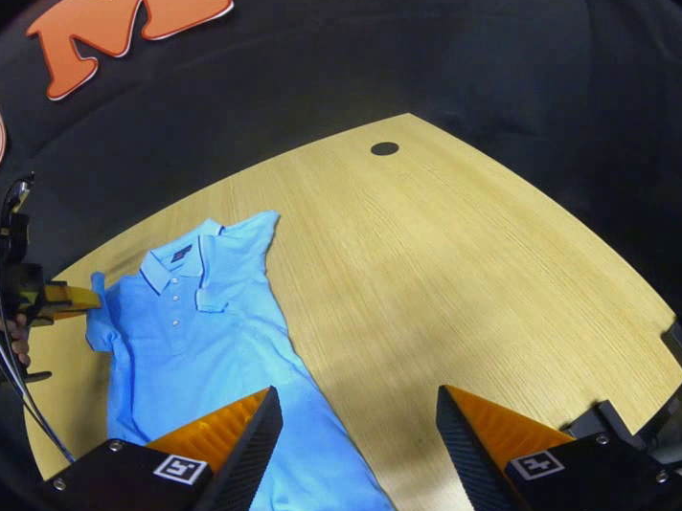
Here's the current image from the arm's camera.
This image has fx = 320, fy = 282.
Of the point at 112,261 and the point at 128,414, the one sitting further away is the point at 112,261.
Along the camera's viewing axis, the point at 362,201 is 44 centimetres out.
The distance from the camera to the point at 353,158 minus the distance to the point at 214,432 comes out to 44 centimetres.
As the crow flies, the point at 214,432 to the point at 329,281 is 26 centimetres.
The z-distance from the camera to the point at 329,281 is 35 centimetres.
